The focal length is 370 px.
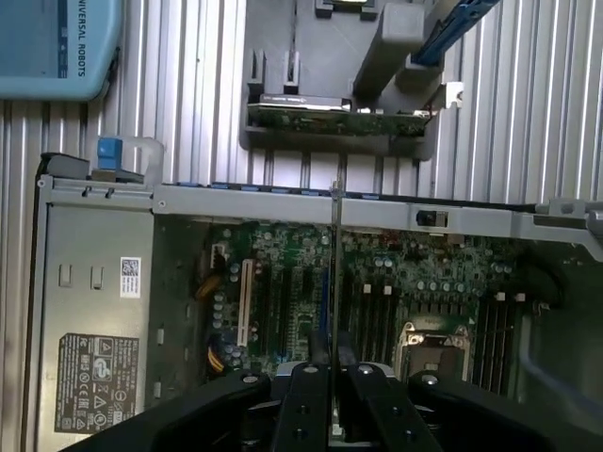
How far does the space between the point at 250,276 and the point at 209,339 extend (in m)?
0.080

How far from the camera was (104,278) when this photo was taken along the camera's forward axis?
231 mm

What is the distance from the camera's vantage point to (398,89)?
1.275 ft

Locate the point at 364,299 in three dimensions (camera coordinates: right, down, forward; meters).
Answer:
(0.065, 0.071, 0.379)

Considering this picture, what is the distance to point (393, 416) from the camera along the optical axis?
0.081 meters

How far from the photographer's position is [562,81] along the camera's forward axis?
1.308 feet

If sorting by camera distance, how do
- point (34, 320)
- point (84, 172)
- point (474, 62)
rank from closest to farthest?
1. point (34, 320)
2. point (84, 172)
3. point (474, 62)

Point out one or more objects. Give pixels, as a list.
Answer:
- ram [336, 273]

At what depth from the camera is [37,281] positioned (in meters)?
0.227

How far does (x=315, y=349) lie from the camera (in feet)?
0.436

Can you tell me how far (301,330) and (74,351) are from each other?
209 mm

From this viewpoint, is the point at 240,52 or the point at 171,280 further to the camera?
the point at 240,52

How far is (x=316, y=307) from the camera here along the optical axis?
38.1cm

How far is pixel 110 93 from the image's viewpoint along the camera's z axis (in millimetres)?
390

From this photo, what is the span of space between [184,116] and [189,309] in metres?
0.203

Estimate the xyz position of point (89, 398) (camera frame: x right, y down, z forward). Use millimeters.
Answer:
(-135, 107, 233)

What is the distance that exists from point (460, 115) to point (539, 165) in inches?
4.04

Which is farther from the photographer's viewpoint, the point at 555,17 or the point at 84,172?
the point at 555,17
